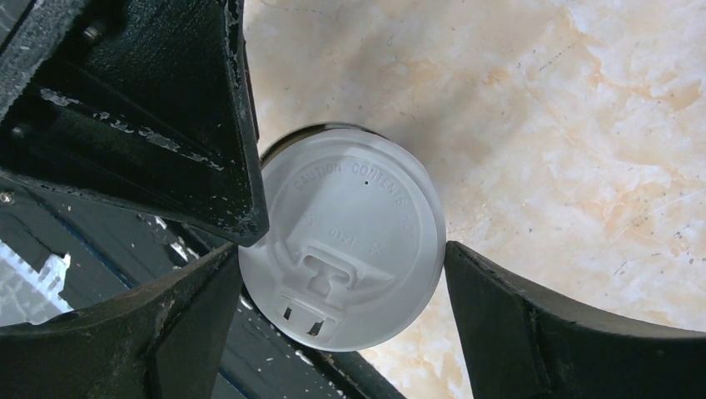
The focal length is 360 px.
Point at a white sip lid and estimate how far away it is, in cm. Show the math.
Pixel: (341, 266)
Opposite edges: (314, 346), (377, 135)
Span in pixels = sqrt((377 - 314)^2 + (346 - 135)^2) = 220 px
Physical span ≈ 8.5 cm
Distance from the camera = focal length * physical span / span in pixels = 360 * 8.5 / 220 = 13.9 cm
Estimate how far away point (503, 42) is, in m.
0.23
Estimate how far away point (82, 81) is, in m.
0.08
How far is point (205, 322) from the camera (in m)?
0.11
